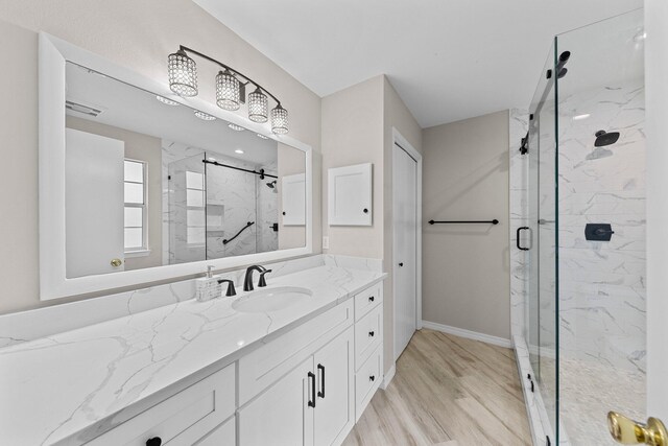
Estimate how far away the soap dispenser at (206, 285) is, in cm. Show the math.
Edges: (208, 265), (208, 300)
Real span ≈ 17.4 cm
Span in the image = 300 - 265 = 35 px
Focal length ≈ 240 px
Depth = focal length * real span / span in the image = 240 * 17.4 / 35 = 119.3 cm
